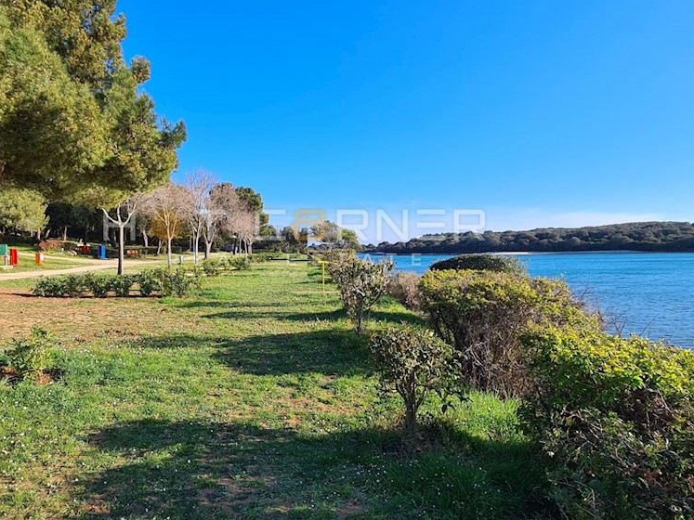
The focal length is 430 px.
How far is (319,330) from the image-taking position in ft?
31.7

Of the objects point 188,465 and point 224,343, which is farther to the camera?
point 224,343

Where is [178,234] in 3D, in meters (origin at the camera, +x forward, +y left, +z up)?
(36.45, 15.26, 2.32)

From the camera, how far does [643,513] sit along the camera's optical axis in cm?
194

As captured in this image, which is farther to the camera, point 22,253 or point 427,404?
point 22,253

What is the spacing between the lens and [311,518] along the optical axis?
9.89ft

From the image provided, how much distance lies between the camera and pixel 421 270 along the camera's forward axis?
24402mm

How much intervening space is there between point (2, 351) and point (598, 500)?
715cm

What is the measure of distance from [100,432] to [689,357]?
16.1 ft

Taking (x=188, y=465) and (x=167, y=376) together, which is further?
(x=167, y=376)

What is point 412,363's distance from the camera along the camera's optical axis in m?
4.16

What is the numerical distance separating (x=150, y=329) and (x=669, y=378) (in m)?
8.66

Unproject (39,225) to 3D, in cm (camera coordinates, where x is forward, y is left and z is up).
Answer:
(3520, 2790, 315)

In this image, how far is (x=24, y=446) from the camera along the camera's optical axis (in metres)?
3.57

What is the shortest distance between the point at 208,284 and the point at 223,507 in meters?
15.8

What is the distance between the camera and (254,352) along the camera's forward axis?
7.52 m

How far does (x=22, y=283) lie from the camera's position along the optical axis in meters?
14.8

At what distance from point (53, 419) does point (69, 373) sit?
5.10ft

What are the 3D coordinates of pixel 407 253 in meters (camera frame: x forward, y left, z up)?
(57.21, -7.16, 1.06)

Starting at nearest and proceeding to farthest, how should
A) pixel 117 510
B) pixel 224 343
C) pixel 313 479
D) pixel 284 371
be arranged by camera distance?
pixel 117 510, pixel 313 479, pixel 284 371, pixel 224 343

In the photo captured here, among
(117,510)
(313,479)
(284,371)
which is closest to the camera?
(117,510)

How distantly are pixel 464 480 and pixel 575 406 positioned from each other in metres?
0.98

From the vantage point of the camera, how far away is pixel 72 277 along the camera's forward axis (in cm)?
1326
